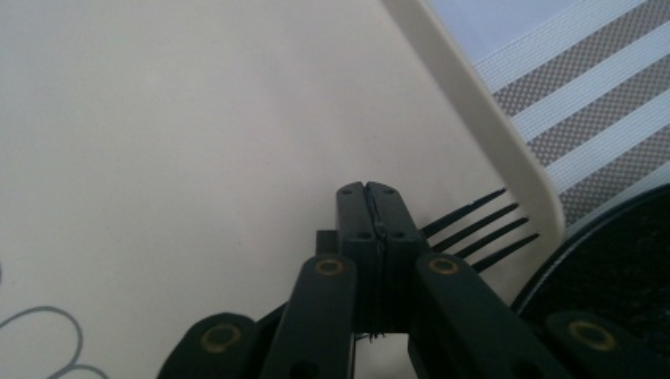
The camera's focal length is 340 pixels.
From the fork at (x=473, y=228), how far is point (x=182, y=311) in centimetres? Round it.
about 11cm
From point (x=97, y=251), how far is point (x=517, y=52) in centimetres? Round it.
about 17cm
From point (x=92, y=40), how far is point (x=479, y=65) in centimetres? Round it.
about 15cm
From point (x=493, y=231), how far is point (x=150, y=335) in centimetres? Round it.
about 12cm
